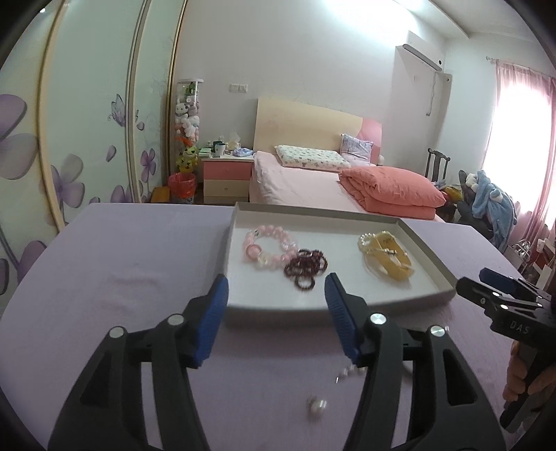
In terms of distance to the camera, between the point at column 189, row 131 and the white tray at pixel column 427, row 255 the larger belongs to the point at column 189, row 131.
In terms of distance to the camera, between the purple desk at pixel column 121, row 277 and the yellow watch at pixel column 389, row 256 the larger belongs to the yellow watch.
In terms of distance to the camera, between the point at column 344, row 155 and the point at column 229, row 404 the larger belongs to the point at column 344, row 155.
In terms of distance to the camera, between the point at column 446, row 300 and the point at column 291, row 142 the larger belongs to the point at column 291, row 142.
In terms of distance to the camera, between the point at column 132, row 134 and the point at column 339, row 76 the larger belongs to the point at column 339, row 76.
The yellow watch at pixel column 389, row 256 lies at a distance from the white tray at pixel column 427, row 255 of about 105 millimetres.
